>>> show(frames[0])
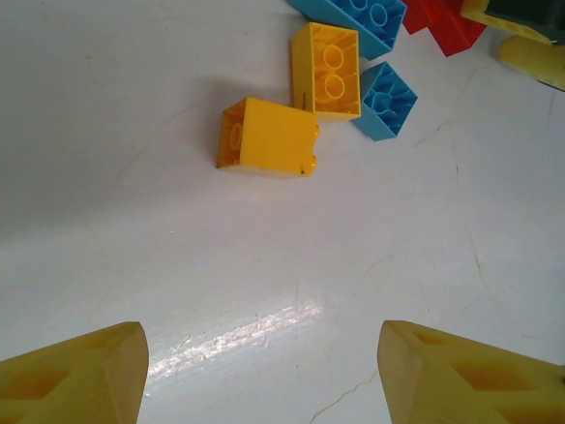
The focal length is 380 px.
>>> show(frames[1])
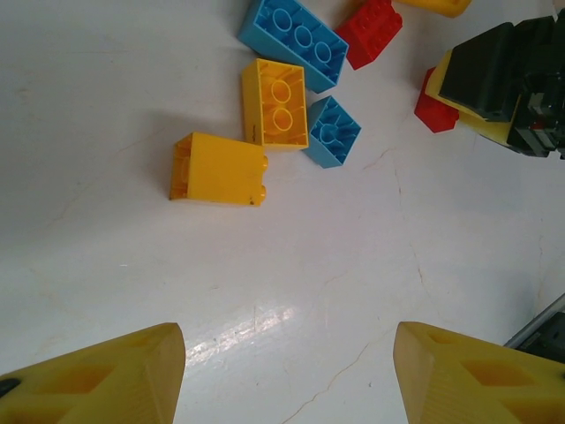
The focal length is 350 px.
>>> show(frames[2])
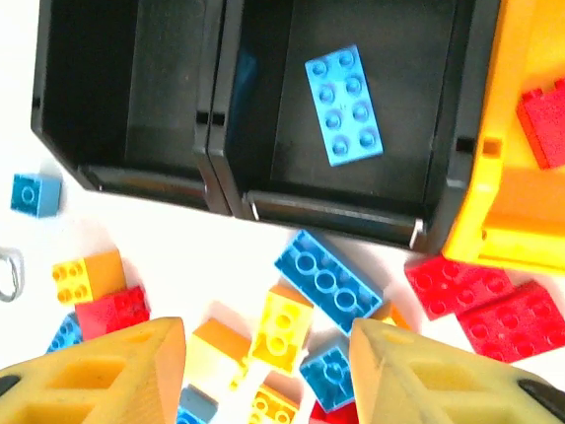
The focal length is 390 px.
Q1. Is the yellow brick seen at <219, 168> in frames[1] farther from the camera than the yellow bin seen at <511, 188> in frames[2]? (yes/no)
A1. No

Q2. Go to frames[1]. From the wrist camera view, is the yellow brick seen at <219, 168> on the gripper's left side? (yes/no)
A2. Yes

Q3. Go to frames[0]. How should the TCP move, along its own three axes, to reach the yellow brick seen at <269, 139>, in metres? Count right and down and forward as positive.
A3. (0.004, -0.021, 0.103)

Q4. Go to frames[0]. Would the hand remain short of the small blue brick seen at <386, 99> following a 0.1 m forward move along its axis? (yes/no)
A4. Yes

